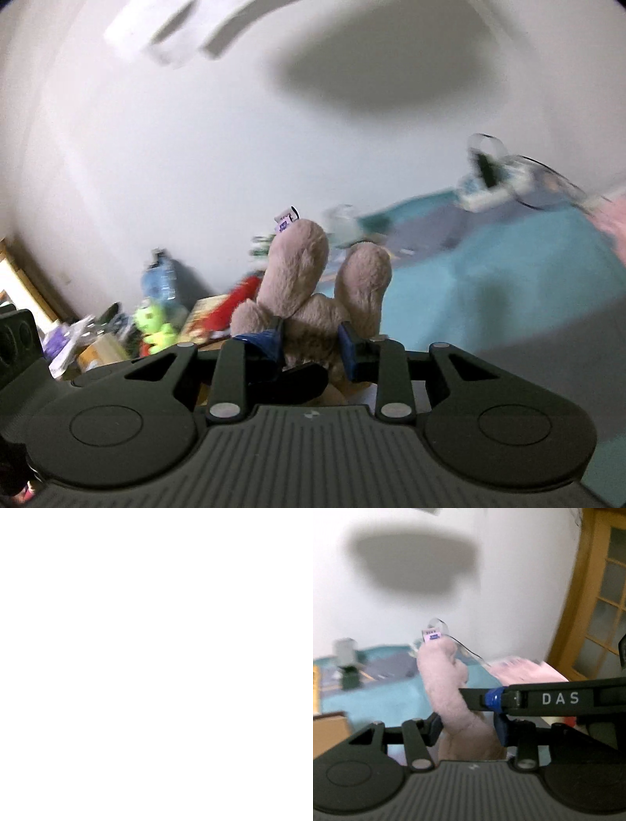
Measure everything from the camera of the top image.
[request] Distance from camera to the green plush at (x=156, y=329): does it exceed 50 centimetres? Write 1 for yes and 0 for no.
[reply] 1
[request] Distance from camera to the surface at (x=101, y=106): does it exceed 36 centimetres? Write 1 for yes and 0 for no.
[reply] 1
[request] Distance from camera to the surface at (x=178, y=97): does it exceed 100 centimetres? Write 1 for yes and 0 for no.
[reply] 0
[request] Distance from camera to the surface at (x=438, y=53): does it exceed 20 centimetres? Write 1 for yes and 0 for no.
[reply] 1
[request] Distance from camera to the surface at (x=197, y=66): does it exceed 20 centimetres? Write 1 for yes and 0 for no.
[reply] 1
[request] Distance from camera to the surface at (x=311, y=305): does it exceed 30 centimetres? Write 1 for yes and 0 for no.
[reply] 0
